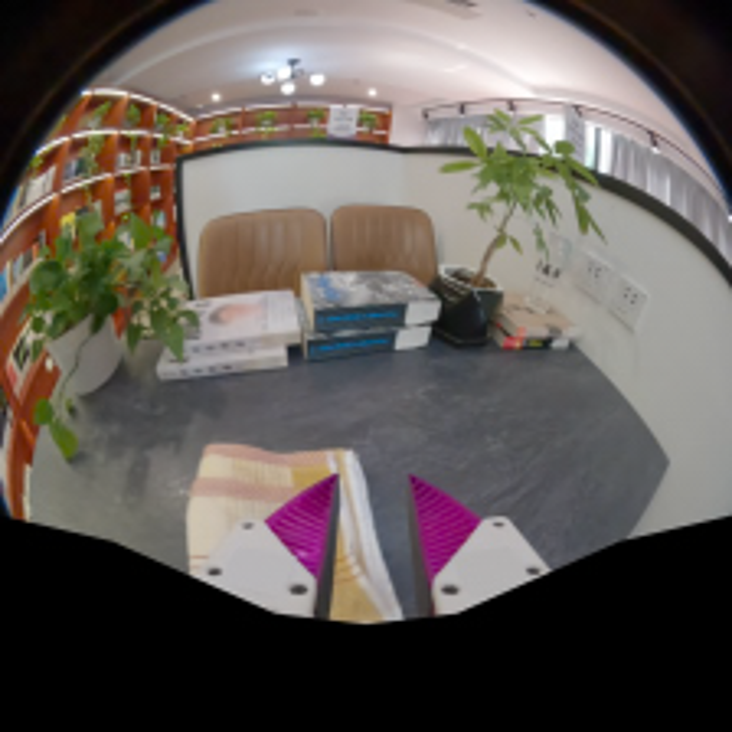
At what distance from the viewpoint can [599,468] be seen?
29.5cm

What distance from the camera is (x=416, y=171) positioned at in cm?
111.4

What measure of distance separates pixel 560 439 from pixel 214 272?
0.96 metres

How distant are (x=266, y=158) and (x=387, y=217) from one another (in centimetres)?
69.7

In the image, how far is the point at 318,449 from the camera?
1.028 ft

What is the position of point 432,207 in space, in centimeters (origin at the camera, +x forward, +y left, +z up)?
(108.6, -28.8, 68.5)

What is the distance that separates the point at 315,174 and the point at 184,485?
1.38 metres

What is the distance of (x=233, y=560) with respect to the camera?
7.0 cm

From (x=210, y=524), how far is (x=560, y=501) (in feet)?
1.25

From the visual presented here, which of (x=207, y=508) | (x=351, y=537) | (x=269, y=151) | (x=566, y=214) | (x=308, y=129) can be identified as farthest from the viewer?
(x=308, y=129)

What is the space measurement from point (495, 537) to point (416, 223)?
3.616ft

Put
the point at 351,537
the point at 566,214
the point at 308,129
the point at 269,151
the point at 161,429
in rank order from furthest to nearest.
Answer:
the point at 308,129, the point at 269,151, the point at 566,214, the point at 161,429, the point at 351,537

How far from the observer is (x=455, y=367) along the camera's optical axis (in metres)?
0.45

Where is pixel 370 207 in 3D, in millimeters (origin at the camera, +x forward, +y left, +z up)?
(907, -15, 559)

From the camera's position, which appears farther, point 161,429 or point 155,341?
point 155,341

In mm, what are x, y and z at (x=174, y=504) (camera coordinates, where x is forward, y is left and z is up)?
(226, 206, -150)

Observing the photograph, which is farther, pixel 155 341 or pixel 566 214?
pixel 566 214

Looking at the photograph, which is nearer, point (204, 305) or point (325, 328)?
point (325, 328)

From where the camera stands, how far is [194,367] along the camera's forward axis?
36.8 centimetres

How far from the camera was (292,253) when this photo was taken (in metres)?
0.82

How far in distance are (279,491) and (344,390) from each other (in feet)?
0.62

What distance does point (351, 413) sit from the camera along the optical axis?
36.1 centimetres

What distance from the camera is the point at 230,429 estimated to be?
12.51 inches
